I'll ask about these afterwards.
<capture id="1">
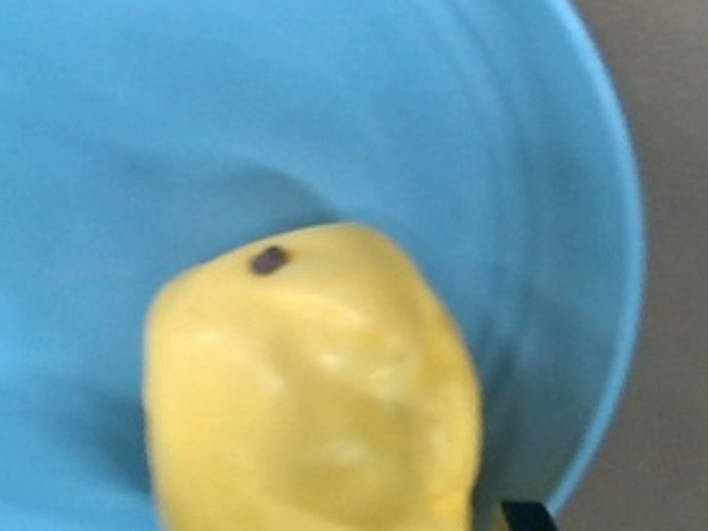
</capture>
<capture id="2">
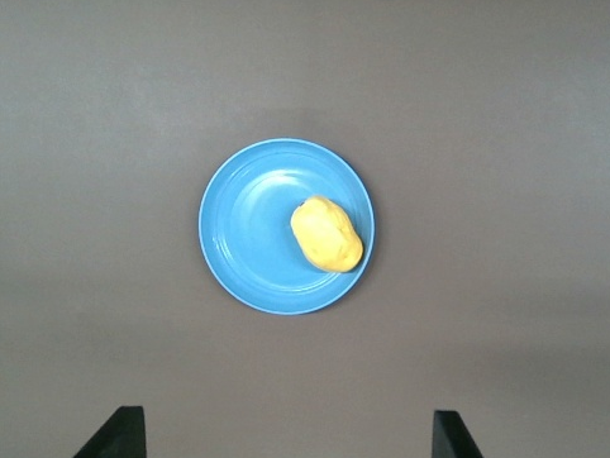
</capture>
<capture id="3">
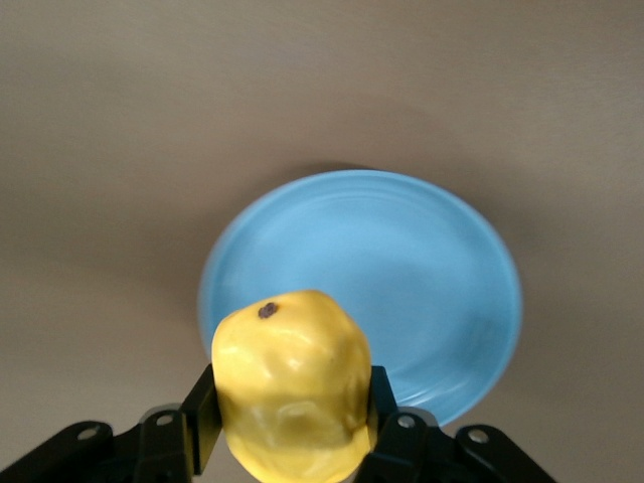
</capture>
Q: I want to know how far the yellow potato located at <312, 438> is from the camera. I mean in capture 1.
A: 167 mm
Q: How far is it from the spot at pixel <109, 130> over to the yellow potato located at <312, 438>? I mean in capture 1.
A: 68 mm
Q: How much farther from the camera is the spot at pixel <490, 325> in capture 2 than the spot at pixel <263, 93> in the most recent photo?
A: 325 mm
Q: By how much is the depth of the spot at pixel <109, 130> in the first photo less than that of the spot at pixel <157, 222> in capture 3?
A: 77 mm
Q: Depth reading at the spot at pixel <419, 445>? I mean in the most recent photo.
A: 104 mm
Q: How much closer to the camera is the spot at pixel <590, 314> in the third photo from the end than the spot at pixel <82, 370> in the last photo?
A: 108 mm
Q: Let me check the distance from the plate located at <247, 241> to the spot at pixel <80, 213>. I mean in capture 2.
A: 214 mm
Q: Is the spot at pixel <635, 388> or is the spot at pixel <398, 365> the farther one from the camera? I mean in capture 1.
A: the spot at pixel <635, 388>
